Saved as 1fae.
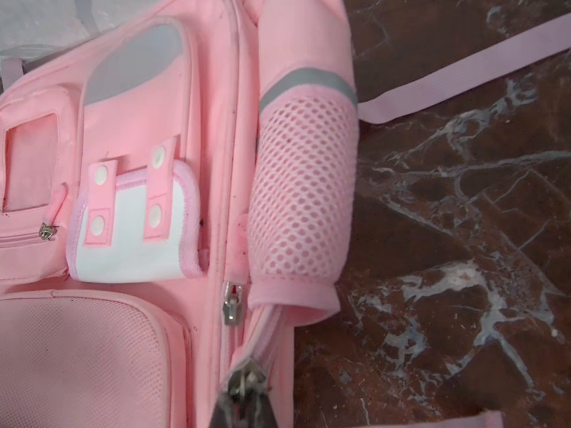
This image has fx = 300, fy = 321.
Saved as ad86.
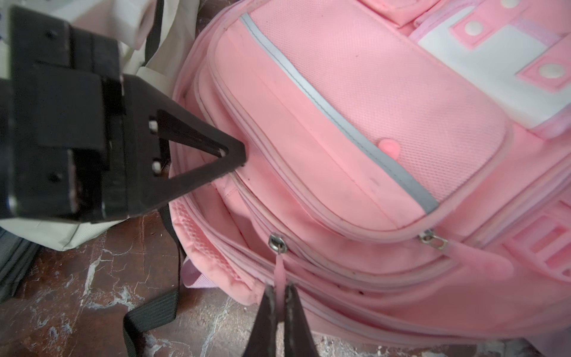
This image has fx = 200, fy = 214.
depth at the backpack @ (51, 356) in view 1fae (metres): 0.170
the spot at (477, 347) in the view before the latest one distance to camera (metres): 0.214
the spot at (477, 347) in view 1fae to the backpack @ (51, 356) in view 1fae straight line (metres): 0.275
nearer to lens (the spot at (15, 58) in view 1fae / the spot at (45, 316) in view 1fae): spot at (45, 316) in view 1fae
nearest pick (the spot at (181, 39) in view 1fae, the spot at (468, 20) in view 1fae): spot at (181, 39) in view 1fae
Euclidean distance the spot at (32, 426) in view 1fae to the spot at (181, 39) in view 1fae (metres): 0.239
